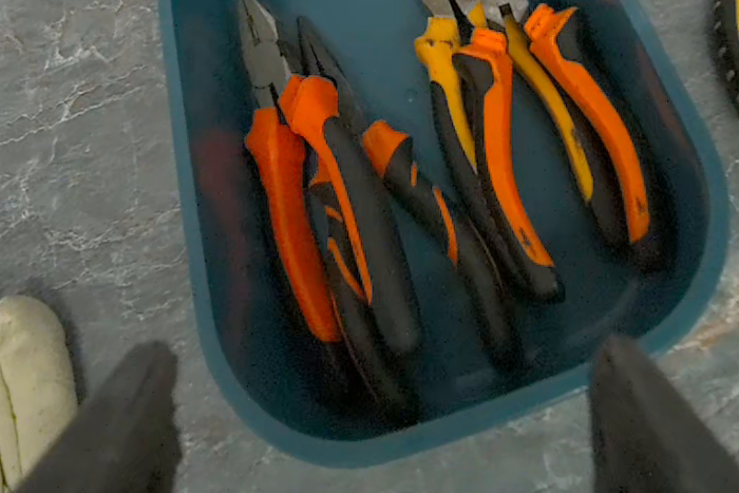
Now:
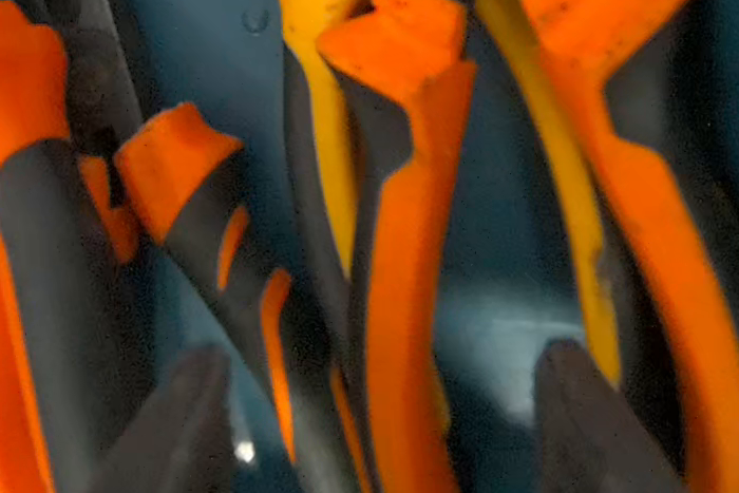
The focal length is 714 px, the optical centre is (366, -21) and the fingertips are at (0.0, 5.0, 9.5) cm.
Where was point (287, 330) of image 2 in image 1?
[446, 203]
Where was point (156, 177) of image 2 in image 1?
[378, 144]
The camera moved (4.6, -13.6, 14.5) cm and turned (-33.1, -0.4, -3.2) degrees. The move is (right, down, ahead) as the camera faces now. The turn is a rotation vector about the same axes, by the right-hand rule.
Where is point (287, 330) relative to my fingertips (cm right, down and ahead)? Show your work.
In image 1: (446, 203)
Lens distortion: small
Corrected for the turn = (446, 203) rotated by (33.1, 0.4, 3.2) degrees = (450, -217)
Disparity in y = -217 - 330 = -547 px
Pixels from centre = -217 - (-21) = -196 px
Depth = (focal length * move down - pixels from centre * move ahead) / disparity = (714 * (-13.6) - (-196) * 14.5) / (-547) = (-9710.4 - (-2842)) / (-547) = -6868.4 / (-547) = 12.6 cm
Right of the camera ~ -1.4 cm
Down from the camera ~ 5.8 cm
Offset = (right, down, depth) - fingertips = (-1.4, 5.8, 12.6) - (0.0, 5.0, 9.5) = (-1.4, 0.8, 3.1) cm
Is that point where the fingertips would close? no
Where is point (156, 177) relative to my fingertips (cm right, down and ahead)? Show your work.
In image 1: (378, 144)
Lens distortion: small
Corrected for the turn = (378, 144) rotated by (33.1, 0.4, 3.2) degrees = (386, -281)
Disparity in y = -281 - 177 = -458 px
Pixels from centre = -281 - (-21) = -260 px
Depth = (focal length * move down - pixels from centre * move ahead) / disparity = (714 * (-13.6) - (-260) * 14.5) / (-458) = (-9710.4 - (-3770)) / (-458) = -5940.4 / (-458) = 13.0 cm
Right of the camera ~ -3.8 cm
Down from the camera ~ 3.4 cm
Offset = (right, down, depth) - fingertips = (-3.8, 3.4, 13.0) - (0.0, 5.0, 9.5) = (-3.8, -1.6, 3.5) cm
Is that point where the fingertips would close? no
